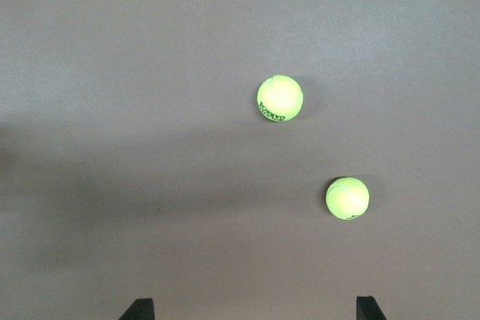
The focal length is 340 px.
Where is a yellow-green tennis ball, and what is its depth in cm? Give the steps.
Pixel: (279, 97)
Edge pixels: (257, 98), (302, 98)
Size in pixels = 302 - 257 = 45 px
True size ~ 6.6 cm
Depth = focal length * true size / size in pixels = 340 * 6.6 / 45 = 49.9 cm
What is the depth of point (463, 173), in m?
0.565
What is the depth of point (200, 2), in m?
0.508
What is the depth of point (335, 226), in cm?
59.8
